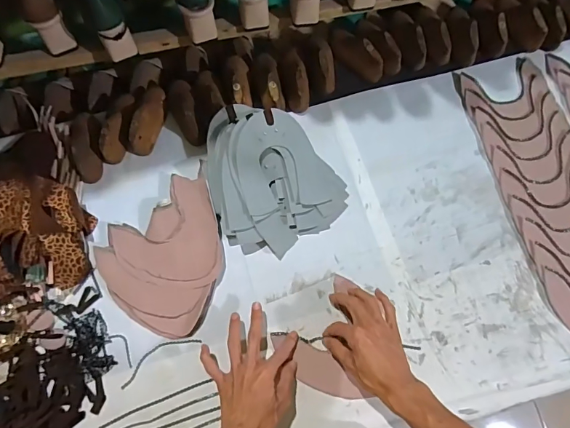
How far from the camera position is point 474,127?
29.27 inches

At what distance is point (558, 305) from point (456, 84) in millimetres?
431

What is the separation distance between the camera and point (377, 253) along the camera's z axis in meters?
0.678

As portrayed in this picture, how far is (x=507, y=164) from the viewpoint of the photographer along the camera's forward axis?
717mm

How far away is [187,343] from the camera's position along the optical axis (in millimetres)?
625

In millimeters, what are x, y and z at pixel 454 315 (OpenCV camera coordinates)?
(269, 161, 639)

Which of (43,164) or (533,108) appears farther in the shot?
(533,108)

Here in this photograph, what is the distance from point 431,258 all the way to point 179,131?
0.500m

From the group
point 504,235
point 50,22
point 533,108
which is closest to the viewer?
point 50,22

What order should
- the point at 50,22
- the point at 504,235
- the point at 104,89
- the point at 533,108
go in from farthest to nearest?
the point at 104,89 > the point at 533,108 > the point at 504,235 > the point at 50,22

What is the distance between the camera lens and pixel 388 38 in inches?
29.59

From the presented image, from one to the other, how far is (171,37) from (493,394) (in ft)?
2.507

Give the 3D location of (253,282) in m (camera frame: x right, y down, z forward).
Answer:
(-0.052, 0.112, 0.658)

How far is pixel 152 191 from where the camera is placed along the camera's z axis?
2.355 ft

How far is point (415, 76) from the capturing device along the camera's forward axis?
0.777 meters

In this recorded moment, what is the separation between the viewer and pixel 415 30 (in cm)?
75.7

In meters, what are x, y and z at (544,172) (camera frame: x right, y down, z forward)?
(0.458, -0.073, 0.713)

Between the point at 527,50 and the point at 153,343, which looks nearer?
the point at 153,343

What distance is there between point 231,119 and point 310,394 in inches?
17.72

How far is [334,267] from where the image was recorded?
0.667m

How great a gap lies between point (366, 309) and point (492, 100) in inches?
19.05

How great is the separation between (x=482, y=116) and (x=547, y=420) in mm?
1091

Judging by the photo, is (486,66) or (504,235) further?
(486,66)
